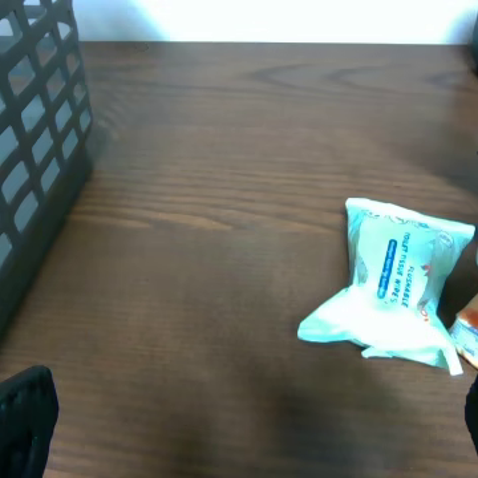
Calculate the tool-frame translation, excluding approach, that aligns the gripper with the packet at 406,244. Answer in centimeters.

To line the gripper up with the packet at 406,244 in its own frame, it should move 8.5 centimeters right and 3.8 centimeters down.

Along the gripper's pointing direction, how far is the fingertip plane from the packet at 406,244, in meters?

The fingertips would draw level with the packet at 406,244 after a forward move of 0.147 meters.

